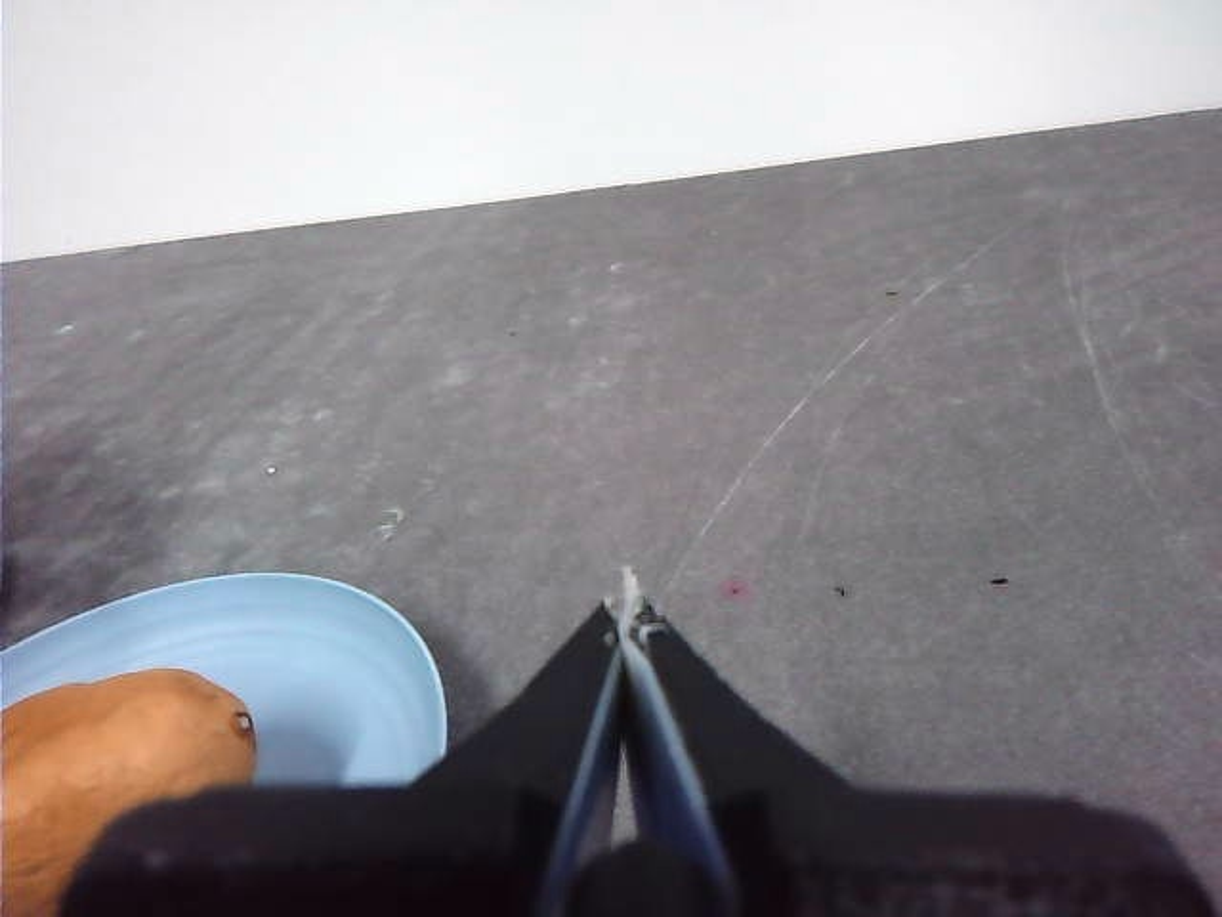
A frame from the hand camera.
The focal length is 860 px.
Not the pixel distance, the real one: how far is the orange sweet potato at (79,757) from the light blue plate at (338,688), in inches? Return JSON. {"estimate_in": 3.5}
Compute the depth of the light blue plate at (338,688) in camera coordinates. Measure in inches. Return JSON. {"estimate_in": 11.5}
